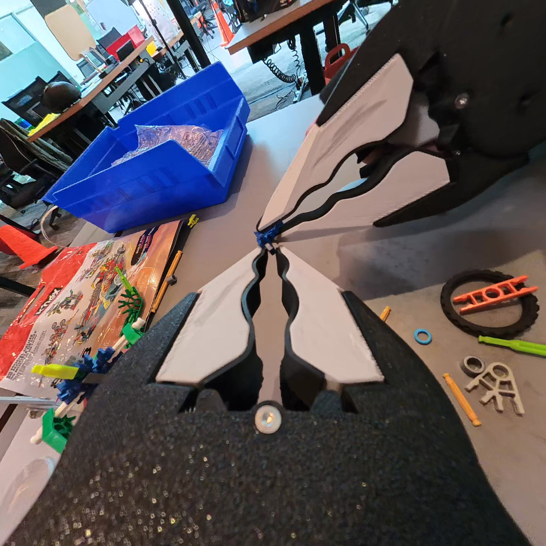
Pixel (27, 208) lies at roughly three thousand seven hundred eighty-one millimetres from the camera.
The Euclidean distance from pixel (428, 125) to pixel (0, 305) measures three thousand seven hundred sixty-five millimetres.
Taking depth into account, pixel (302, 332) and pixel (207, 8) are seven thousand one hundred five millimetres apart.
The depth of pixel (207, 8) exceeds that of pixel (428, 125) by four thousand four hundred eighty millimetres.
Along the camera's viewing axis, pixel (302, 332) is seventy-seven millimetres out.
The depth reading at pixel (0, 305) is two thousand four hundred fifteen millimetres.
